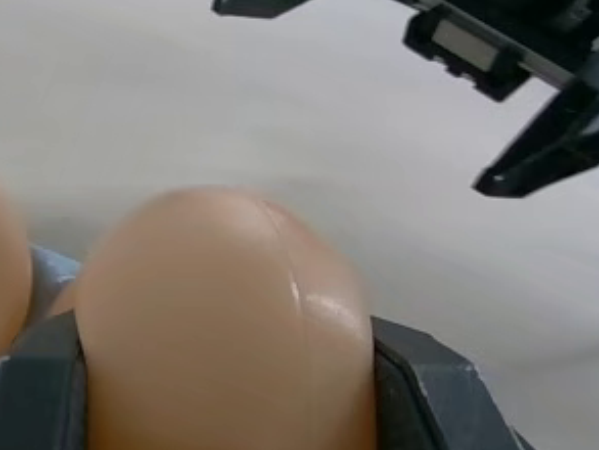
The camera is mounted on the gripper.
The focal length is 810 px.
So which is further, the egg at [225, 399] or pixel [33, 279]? Pixel [33, 279]
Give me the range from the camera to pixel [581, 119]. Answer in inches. Around 8 in
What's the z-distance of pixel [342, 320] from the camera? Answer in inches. Around 3 in
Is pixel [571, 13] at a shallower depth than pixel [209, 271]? No
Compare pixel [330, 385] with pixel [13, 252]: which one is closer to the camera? Pixel [330, 385]
